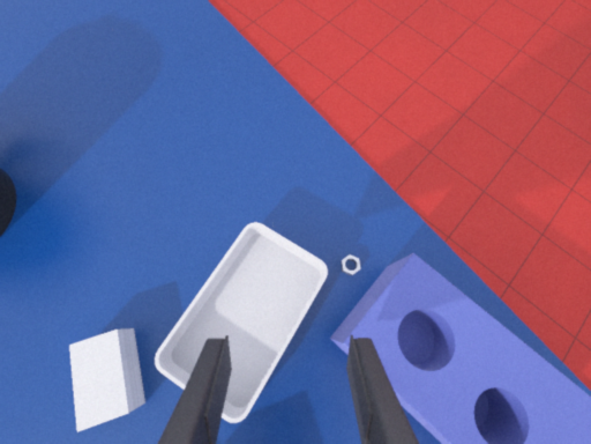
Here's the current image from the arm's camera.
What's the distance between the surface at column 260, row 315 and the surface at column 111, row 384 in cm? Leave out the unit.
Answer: 7.1
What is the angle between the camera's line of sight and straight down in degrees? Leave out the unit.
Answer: 19
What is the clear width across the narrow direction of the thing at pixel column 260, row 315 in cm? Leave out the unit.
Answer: 4.6
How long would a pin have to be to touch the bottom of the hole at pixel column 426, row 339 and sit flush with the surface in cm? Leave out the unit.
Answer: 1.8
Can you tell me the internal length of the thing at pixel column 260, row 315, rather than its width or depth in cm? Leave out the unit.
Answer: 7.9
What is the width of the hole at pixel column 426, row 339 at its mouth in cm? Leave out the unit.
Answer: 2.4
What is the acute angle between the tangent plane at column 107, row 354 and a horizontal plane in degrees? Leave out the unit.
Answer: 0
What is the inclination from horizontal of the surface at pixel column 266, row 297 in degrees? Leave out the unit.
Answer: 0
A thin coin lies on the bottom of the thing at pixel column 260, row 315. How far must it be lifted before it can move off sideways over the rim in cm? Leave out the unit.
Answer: 1.6
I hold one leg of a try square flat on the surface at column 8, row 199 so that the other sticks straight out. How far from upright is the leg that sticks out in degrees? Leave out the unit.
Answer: 87
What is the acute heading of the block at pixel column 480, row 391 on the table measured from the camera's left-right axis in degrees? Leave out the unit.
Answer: 42
